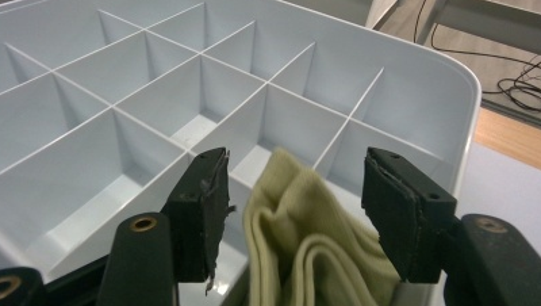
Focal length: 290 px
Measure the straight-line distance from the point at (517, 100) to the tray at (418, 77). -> roughly 160.5 cm
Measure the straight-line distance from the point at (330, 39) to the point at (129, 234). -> roughly 22.4 cm
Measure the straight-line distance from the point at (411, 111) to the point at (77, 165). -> roughly 23.9 cm
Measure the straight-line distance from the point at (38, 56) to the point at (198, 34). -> roughly 13.8 cm
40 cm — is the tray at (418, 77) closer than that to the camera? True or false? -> true
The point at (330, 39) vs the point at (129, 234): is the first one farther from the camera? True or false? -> true
